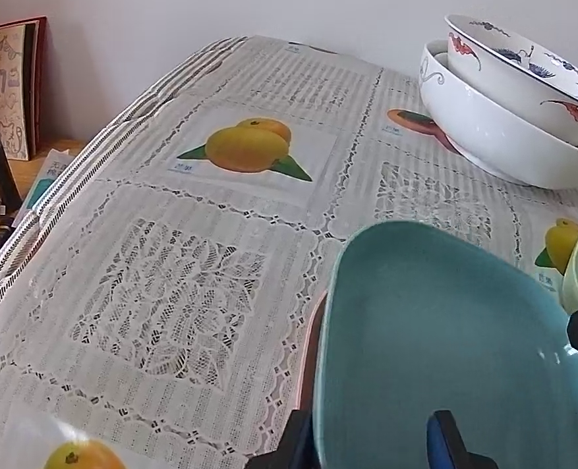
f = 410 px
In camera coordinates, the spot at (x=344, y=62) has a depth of 41.3 cm.
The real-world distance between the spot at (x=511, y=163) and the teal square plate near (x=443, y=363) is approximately 19.2 cm.
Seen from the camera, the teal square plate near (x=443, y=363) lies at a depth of 14.5 cm.
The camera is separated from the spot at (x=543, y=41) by 35.5 cm.
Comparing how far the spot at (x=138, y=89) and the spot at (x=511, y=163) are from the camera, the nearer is the spot at (x=511, y=163).
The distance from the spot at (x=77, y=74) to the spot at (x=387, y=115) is 45.4 cm.
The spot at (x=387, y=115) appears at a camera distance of 33.9 cm.
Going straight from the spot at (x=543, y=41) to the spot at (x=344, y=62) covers 22.5 cm.
